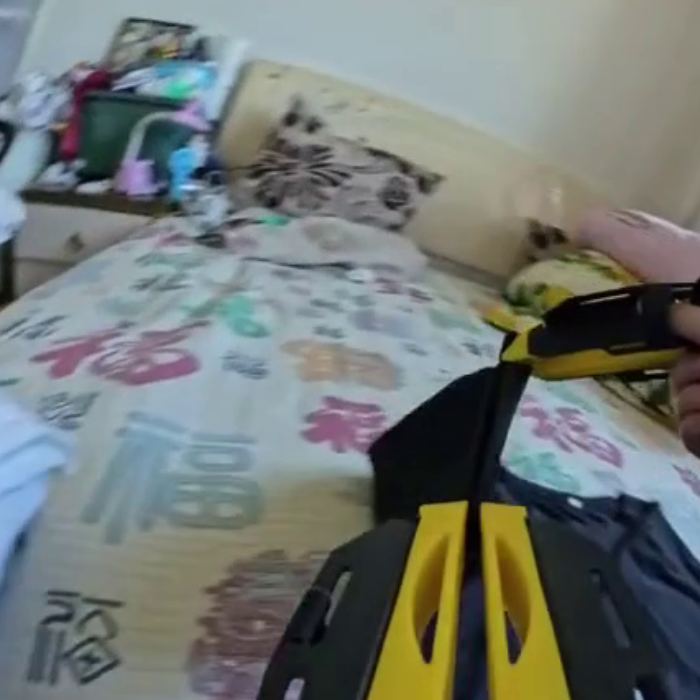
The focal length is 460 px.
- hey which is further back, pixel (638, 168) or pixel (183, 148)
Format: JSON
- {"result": "pixel (638, 168)"}
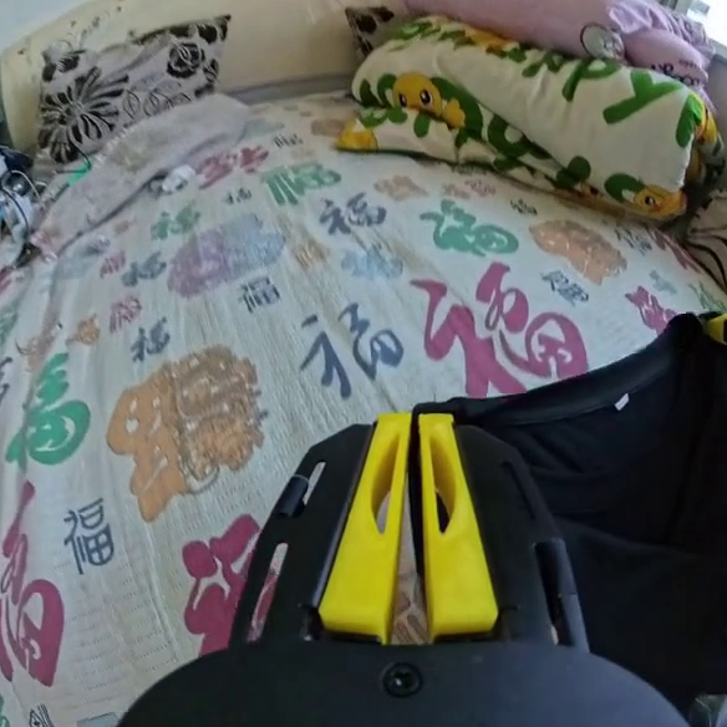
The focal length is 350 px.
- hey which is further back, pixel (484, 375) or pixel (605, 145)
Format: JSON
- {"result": "pixel (605, 145)"}
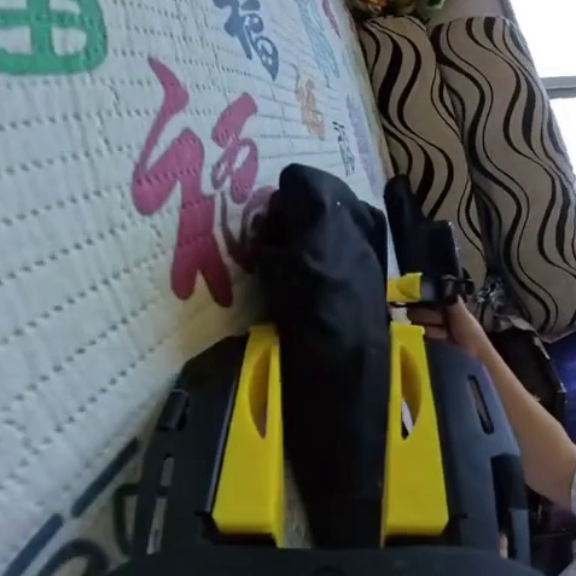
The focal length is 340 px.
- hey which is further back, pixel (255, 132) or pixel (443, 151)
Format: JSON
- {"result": "pixel (443, 151)"}
